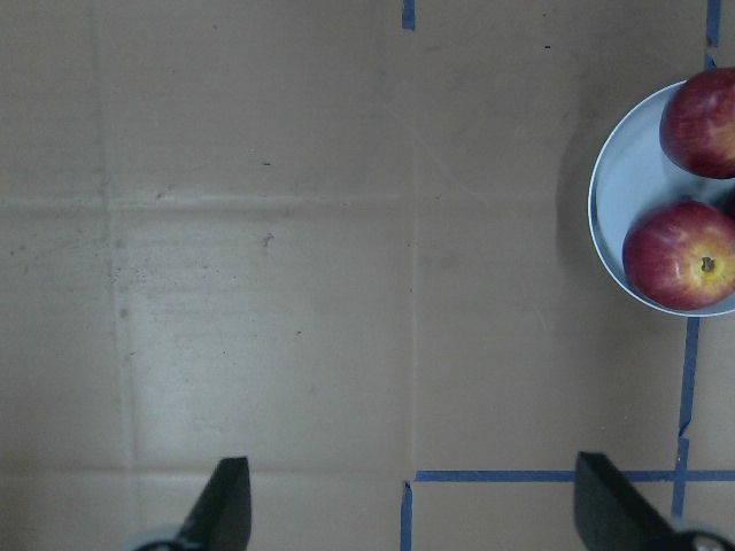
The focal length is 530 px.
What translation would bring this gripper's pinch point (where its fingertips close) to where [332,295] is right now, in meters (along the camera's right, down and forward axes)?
(-0.043, -0.043, 0.285)

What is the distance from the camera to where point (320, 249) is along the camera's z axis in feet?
1.447

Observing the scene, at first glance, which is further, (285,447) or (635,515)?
(285,447)

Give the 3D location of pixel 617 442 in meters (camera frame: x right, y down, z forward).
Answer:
(0.213, 0.142, 0.457)

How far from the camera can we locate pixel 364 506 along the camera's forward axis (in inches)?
18.55

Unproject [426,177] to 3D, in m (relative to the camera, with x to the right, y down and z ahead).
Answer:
(0.046, -0.081, 0.431)

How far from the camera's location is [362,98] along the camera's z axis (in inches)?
16.68

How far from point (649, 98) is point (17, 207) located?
0.508 m

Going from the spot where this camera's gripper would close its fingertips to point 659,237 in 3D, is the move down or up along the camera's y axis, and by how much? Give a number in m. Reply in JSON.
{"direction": "up", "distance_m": 0.086}

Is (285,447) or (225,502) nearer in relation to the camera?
(225,502)

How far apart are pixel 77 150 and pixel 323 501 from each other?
362 mm

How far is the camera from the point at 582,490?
0.140 meters

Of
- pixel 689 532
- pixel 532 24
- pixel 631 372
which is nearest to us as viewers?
pixel 689 532

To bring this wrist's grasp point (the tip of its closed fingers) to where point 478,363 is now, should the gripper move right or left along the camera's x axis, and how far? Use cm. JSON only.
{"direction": "right", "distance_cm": 8.0}

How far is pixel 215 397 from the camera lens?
460 millimetres

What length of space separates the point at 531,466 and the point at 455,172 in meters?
0.261

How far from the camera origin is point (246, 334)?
45.2cm

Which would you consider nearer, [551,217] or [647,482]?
[551,217]

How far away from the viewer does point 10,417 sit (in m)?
0.467

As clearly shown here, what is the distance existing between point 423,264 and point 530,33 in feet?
0.650

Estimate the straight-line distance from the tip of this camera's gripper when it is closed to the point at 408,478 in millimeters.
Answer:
329

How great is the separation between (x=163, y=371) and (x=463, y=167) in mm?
305

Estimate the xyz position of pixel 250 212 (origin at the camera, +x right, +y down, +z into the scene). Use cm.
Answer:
(-9.7, -5.3, 43.8)

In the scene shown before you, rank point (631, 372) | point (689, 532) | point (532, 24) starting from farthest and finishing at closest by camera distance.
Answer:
point (631, 372) > point (532, 24) > point (689, 532)

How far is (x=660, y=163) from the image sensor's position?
418mm

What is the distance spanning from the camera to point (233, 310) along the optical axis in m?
0.449

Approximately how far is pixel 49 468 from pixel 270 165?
334 mm
